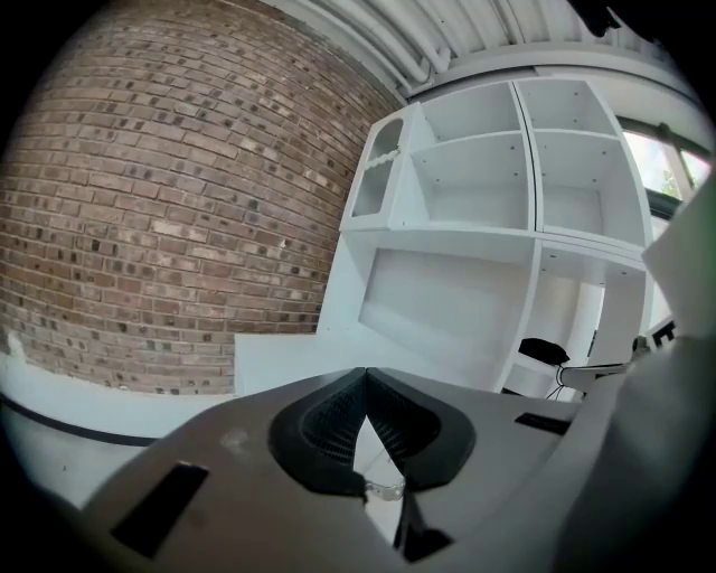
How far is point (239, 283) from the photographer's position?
24.11 inches

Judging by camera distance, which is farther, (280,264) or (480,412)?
(280,264)

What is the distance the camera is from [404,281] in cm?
84.1

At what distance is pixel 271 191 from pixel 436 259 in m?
0.784

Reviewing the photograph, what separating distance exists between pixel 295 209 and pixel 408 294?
66.8 cm

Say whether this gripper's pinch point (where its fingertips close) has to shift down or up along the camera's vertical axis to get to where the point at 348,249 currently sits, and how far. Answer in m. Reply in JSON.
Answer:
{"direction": "up", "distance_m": 0.226}

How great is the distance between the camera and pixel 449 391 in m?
0.067

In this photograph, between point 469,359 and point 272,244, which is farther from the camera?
point 272,244

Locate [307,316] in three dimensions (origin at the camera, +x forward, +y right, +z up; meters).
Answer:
(0.864, -0.286, -0.161)

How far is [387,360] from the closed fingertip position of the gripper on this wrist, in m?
0.631

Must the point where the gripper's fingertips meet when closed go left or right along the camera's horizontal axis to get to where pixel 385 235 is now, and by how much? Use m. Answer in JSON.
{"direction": "right", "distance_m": 0.083}

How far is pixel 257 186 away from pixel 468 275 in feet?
3.065

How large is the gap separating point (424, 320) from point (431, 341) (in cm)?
10.0

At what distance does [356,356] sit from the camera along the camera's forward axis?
65.8 cm

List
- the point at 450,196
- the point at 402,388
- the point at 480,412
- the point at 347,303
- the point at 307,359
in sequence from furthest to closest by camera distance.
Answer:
the point at 347,303, the point at 450,196, the point at 307,359, the point at 402,388, the point at 480,412

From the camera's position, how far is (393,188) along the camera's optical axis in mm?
529

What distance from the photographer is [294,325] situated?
32.42 inches

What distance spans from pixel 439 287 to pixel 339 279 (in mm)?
452

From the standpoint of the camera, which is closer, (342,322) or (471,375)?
(471,375)

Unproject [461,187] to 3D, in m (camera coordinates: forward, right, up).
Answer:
(0.592, 0.423, 0.416)

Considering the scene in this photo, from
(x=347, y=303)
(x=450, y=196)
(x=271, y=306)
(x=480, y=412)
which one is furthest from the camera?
(x=347, y=303)

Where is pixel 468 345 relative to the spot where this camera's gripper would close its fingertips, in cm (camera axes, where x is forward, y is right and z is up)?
(47.2, 41.4, -18.2)

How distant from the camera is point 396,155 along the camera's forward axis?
1.770 feet

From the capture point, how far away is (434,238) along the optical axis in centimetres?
49.1

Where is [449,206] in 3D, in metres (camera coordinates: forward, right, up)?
(0.634, 0.375, 0.339)

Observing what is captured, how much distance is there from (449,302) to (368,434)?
0.573 meters

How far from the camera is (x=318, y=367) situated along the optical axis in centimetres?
51.3
